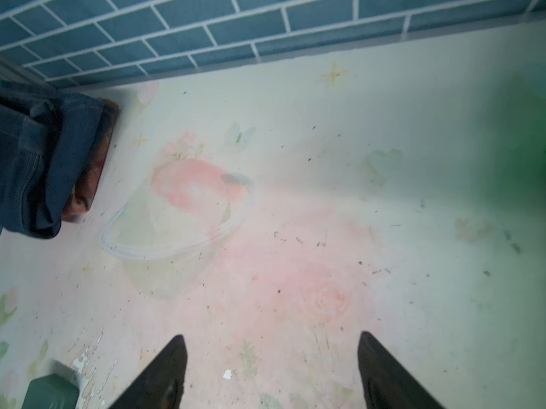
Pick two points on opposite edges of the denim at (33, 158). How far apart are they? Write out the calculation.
Physical span ≈ 24.3 cm
Endpoints: (15, 231), (51, 88)
Span in the image = √((51 − 15)² + (231 − 88)²) = 147 px
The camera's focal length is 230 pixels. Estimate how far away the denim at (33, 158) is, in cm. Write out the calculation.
Depth = focal length × physical span ÷ span in the image = 230 × 24.3 ÷ 147 = 38.0 cm
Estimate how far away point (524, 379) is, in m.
0.189
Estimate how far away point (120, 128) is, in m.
0.425
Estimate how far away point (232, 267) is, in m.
0.293
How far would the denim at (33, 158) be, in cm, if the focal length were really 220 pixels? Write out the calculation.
Depth = focal length × physical span ÷ span in the image = 220 × 24.3 ÷ 147 = 36.4 cm
